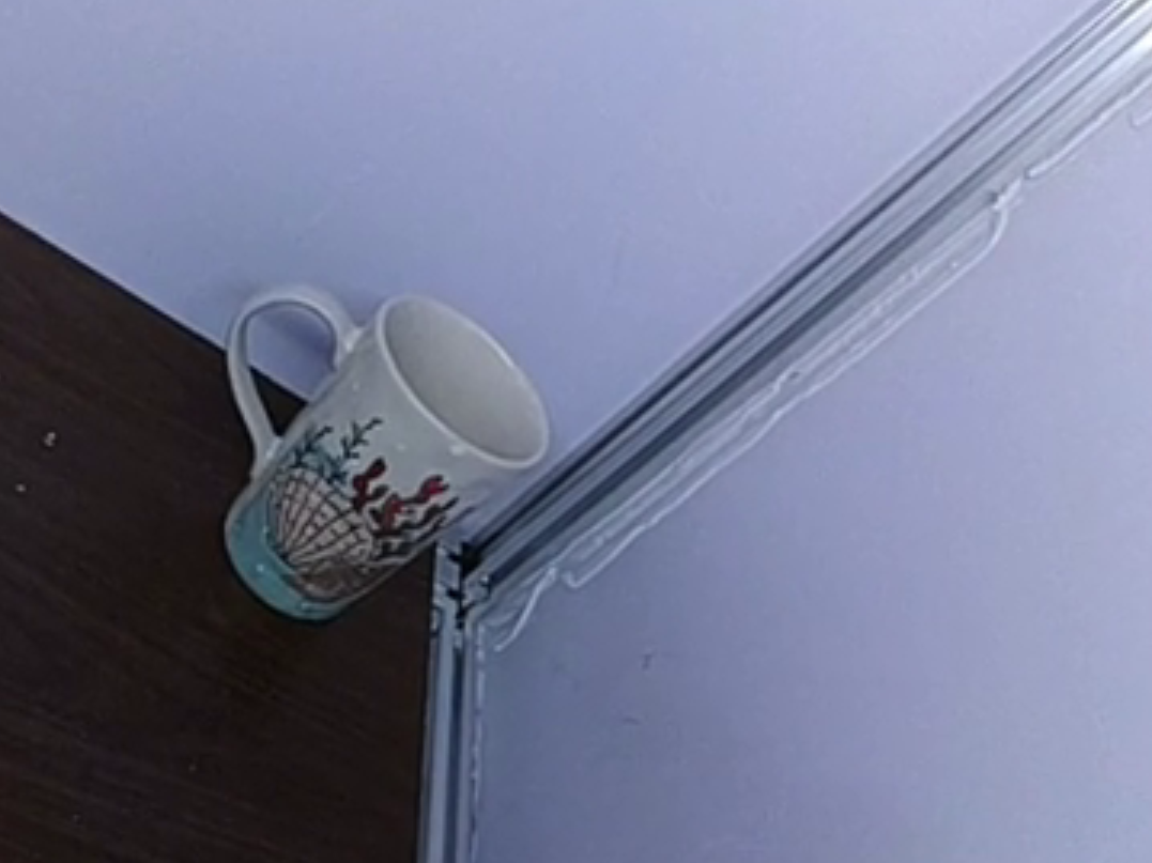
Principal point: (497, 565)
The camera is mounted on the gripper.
What is the position of the white patterned mug in cm, measured from the camera along the axes x right, y down, z forward? (-3.8, -6.2, 41.7)
